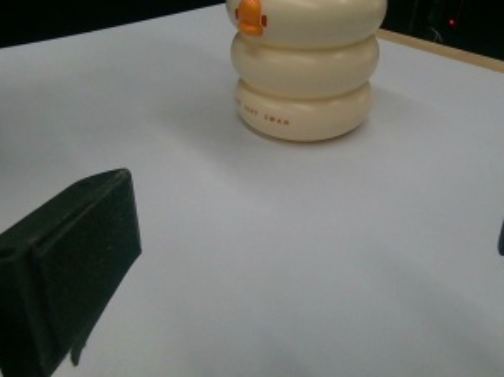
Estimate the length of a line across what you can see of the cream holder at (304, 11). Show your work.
Real size ≈ 9.5 cm
Edges: (231, 54), (378, 54)
Size in the image = 378 - 231 = 147 px
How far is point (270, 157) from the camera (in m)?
0.243
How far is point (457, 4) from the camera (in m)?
1.709
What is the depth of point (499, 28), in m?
1.477
